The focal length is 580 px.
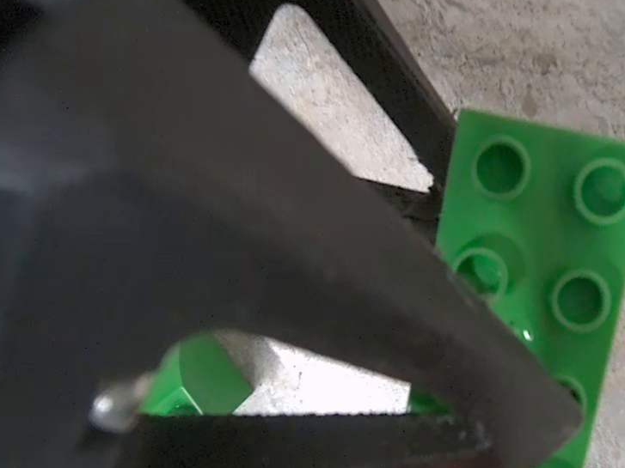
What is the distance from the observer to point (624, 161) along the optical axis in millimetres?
83

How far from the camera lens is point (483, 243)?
0.306 ft

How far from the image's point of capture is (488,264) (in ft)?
0.31

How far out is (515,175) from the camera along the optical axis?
0.09m

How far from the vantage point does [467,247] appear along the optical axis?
9.3 cm

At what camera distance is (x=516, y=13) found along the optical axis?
0.17 meters

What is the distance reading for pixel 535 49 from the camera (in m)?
0.17

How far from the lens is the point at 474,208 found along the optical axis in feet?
0.31

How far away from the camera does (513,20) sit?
17.2 centimetres
